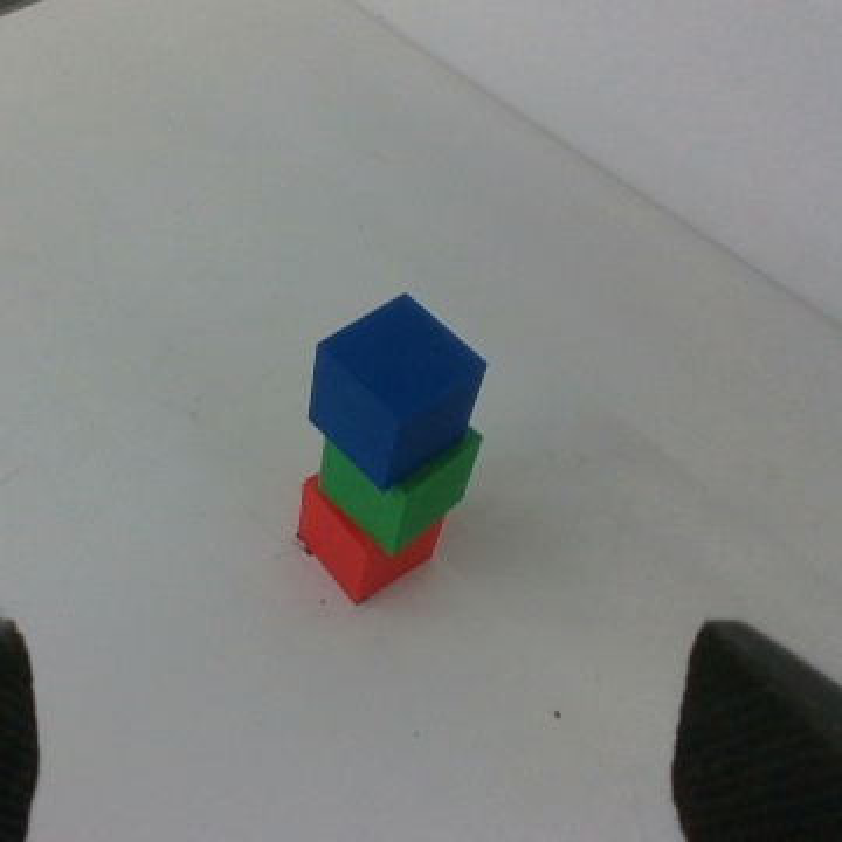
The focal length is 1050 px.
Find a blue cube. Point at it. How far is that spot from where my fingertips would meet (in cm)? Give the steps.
Where the fingertips would meet: at (349, 711), depth ≈ 11.9 cm
Blue cube: at (401, 373), depth ≈ 42.5 cm
Ahead = object depth - fingertip depth = 42.5 - 11.9 = 30.6 cm
Right of the fingertips ≈ 4.0 cm
Down from the fingertips ≈ -5.4 cm
Straight-line distance = √(ahead² + right² + down²) = √(30.6² + 4.0² + (-5.4)²) = 31.3 cm
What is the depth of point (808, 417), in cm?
63.5
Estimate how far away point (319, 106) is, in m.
0.78
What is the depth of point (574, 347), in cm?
65.2
